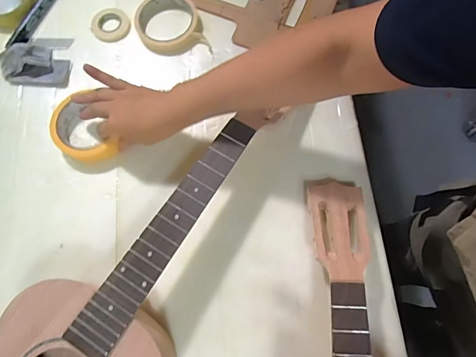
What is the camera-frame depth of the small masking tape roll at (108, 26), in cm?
55.5
